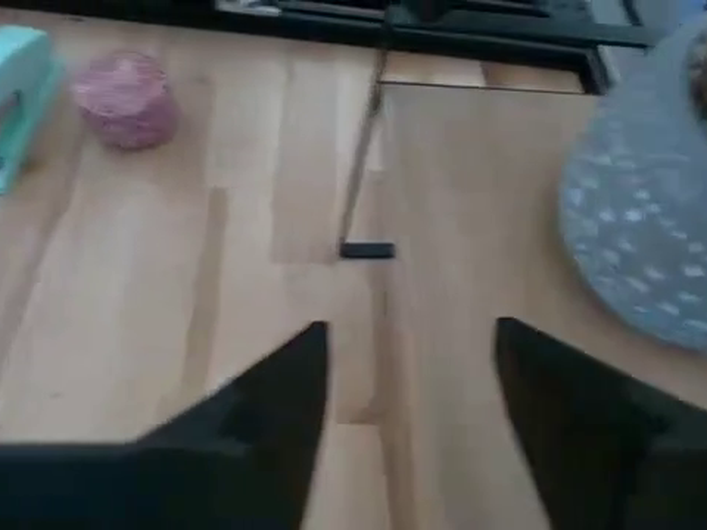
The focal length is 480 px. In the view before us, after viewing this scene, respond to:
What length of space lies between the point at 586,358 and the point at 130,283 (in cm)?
27.8

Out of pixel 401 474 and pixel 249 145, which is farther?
pixel 249 145

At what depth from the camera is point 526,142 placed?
0.191 meters

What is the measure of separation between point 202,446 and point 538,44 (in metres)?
0.480

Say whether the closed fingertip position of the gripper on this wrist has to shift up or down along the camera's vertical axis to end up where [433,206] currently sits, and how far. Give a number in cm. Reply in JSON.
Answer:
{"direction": "up", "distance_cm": 4.0}

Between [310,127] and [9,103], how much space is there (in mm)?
196

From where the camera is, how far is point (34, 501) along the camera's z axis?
3.6cm

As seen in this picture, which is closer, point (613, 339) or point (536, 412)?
point (536, 412)

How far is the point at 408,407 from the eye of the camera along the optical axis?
28.3 cm

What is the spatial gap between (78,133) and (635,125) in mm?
353

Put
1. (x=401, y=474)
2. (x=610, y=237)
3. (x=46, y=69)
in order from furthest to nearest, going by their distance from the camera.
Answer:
(x=46, y=69)
(x=401, y=474)
(x=610, y=237)

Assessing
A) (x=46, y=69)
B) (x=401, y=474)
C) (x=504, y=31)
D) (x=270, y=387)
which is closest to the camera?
(x=270, y=387)

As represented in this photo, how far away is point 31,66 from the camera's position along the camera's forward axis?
315 mm

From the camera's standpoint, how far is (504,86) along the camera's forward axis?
42.8cm

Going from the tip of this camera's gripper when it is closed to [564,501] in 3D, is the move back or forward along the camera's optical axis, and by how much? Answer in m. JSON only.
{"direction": "back", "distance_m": 0.032}

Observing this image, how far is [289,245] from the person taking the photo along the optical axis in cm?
32.4

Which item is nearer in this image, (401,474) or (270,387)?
(270,387)

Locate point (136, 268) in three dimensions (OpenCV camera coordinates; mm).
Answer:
(-135, 2, 302)

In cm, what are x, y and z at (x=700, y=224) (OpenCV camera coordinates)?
(9.0, -1.1, 12.0)

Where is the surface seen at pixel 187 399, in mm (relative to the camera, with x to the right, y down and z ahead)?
(-93, 75, 270)

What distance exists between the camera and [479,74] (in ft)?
1.412

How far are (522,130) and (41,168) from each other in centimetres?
31.0

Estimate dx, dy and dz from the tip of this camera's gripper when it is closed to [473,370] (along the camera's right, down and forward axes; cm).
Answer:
(2.3, 1.5, 3.9)

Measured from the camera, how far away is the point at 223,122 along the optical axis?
36.5 centimetres

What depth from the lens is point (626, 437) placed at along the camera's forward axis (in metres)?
0.060

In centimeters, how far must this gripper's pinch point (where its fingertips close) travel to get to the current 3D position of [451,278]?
5.8
